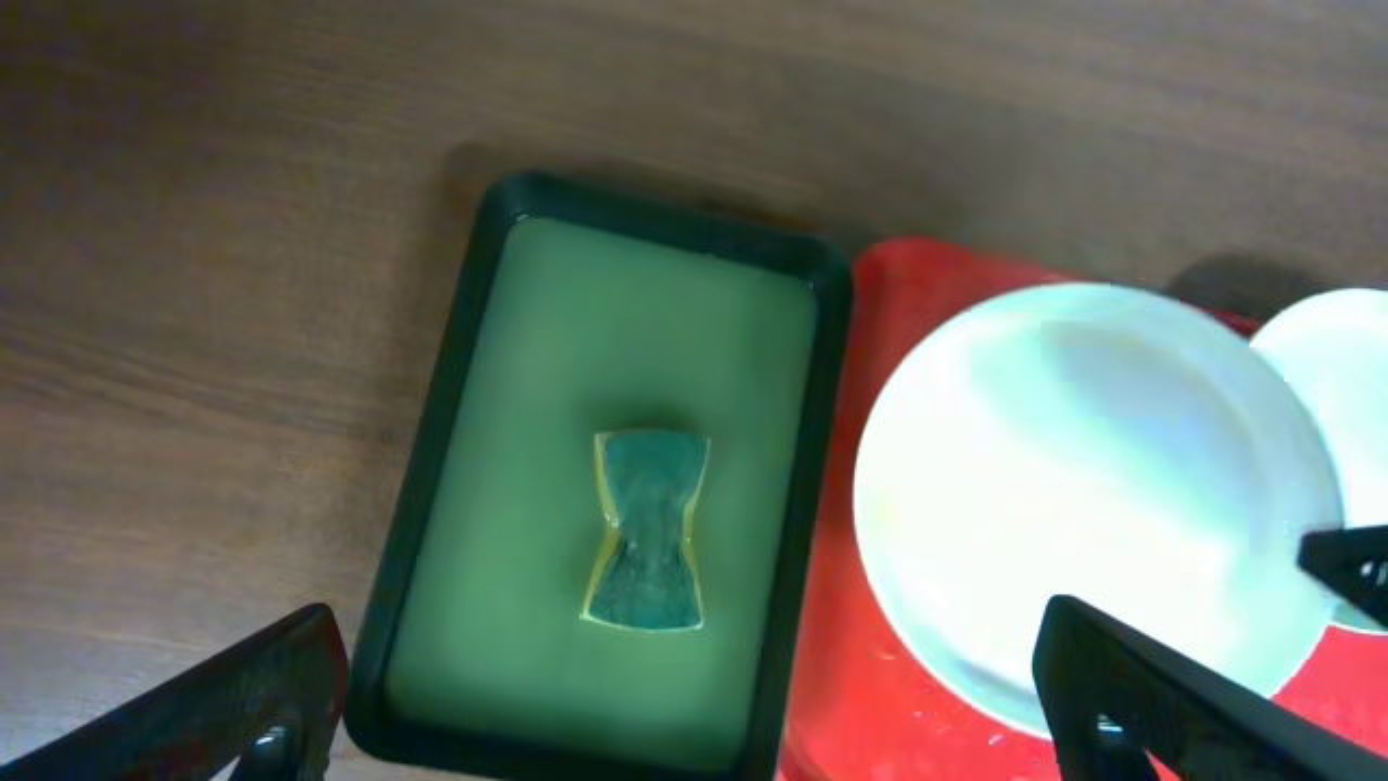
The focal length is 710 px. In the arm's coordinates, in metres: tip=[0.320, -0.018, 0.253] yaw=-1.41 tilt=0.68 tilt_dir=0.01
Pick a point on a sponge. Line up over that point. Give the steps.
Sponge: pixel (647, 532)
Spot straight below the gripper: (632, 574)
Gap right in the picture ≈ 0.007 m
Gap up in the picture ≈ 0.019 m
Picture right, in the arm's axes = (cos(yaw), sin(yaw)) = (cos(-1.41), sin(-1.41)) = (0.160, -0.987)
Picture up, in the arm's axes = (-sin(yaw), cos(yaw)) = (0.987, 0.160)
Move = gap right × picture right + gap up × picture up = 0.007 × (0.160, -0.987) + 0.019 × (0.987, 0.160) = (0.020, -0.004) m
New position = tip + move = (0.320, -0.018) + (0.020, -0.004) = (0.340, -0.022) m
Length of the move = √(0.020² + (-0.004)²) = 0.02040 m
Lined up already (within 0.02 m)? 0.02040 ≥ 0.02, so no
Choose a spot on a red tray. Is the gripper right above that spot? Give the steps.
Red tray: pixel (836, 651)
Spot straight below the gripper: (632, 574)
Gap right in the picture ≈ 0.104 m
Gap up in the picture ≈ -0.039 m
Picture right, in the arm's axes = (cos(yaw), sin(yaw)) = (cos(-1.41), sin(-1.41)) = (0.160, -0.987)
Picture up, in the arm's axes = (-sin(yaw), cos(yaw)) = (0.987, 0.160)
Move = gap right × picture right + gap up × picture up = 0.104 × (0.160, -0.987) + (-0.039) × (0.987, 0.160) = (-0.022, -0.109) m
New position = tip + move = (0.320, -0.018) + (-0.022, -0.109) = (0.298, -0.127) m
Length of the move = √((-0.022)² + (-0.109)²) = 0.111 m
Lined up (within 0.02 m)? 0.111 ≥ 0.02, so no
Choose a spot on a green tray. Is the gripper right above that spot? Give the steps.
Green tray: pixel (423, 523)
Spot straight below the gripper: (632, 574)
Gap right in the picture ≈ -0.098 m
Gap up in the picture ≈ 0.022 m
Picture right, in the arm's axes = (cos(yaw), sin(yaw)) = (cos(-1.41), sin(-1.41)) = (0.160, -0.987)
Picture up, in the arm's axes = (-sin(yaw), cos(yaw)) = (0.987, 0.160)
Move = gap right × picture right + gap up × picture up = -0.098 × (0.160, -0.987) + 0.022 × (0.987, 0.160) = (0.006, 0.100) m
New position = tip + move = (0.320, -0.018) + (0.006, 0.100) = (0.326, 0.082) m
Length of the move = √(0.006² + 0.100²) = 0.100 m
Lined up (within 0.02 m)? 0.100 ≥ 0.02, so no
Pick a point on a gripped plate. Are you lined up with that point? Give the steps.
Gripped plate: pixel (1087, 502)
Spot straight below the gripper: (632, 574)
Gap right in the picture ≈ 0.182 m
Gap up in the picture ≈ 0.030 m
Picture right, in the arm's axes = (cos(yaw), sin(yaw)) = (cos(-1.41), sin(-1.41)) = (0.160, -0.987)
Picture up, in the arm's axes = (-sin(yaw), cos(yaw)) = (0.987, 0.160)
Move = gap right × picture right + gap up × picture up = 0.182 × (0.160, -0.987) + 0.030 × (0.987, 0.160) = (0.059, -0.175) m
New position = tip + move = (0.320, -0.018) + (0.059, -0.175) = (0.379, -0.193) m
Length of the move = √(0.059² + (-0.175)²) = 0.185 m
Lined up (within 0.02 m)? 0.185 ≥ 0.02, so no
